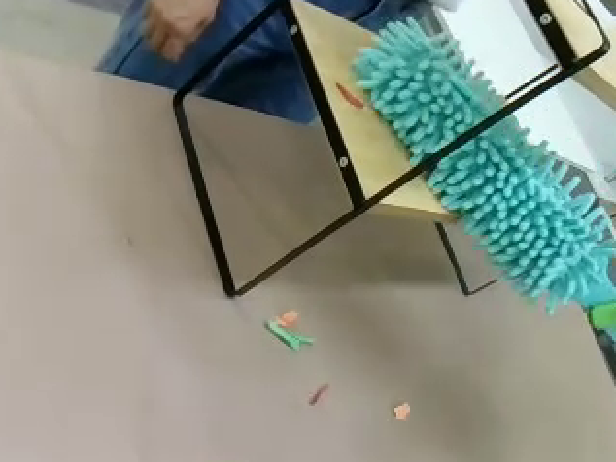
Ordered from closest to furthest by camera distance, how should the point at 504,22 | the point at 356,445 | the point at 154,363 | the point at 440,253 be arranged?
the point at 154,363 < the point at 356,445 < the point at 440,253 < the point at 504,22

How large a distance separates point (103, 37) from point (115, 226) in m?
1.439

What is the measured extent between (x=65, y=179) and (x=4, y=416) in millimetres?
195

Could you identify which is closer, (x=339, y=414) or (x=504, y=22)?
(x=339, y=414)

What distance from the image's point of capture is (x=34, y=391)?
0.422m

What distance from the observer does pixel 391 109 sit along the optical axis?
572 millimetres

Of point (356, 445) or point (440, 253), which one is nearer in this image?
point (356, 445)

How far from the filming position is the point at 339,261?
0.724 m

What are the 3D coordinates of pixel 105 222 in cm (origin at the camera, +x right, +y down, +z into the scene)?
(-15.7, -0.8, 53.2)

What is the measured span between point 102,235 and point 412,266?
0.412 m

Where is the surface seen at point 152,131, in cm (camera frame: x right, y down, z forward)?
(-13.9, -8.9, 61.5)

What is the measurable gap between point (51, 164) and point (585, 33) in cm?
39.5

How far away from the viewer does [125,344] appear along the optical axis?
0.492m

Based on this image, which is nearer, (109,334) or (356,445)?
(109,334)

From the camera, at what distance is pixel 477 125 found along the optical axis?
52.1 cm

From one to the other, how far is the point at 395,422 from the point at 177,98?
372 millimetres

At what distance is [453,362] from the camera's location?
30.81 inches

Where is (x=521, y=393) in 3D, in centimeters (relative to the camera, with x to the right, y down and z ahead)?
(27.2, 20.8, 85.9)

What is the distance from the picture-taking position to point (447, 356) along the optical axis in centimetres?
78.0

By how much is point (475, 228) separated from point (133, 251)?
0.914 ft

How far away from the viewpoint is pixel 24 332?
0.438m

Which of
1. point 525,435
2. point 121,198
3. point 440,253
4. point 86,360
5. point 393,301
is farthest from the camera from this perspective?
point 440,253

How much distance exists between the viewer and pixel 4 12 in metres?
1.597
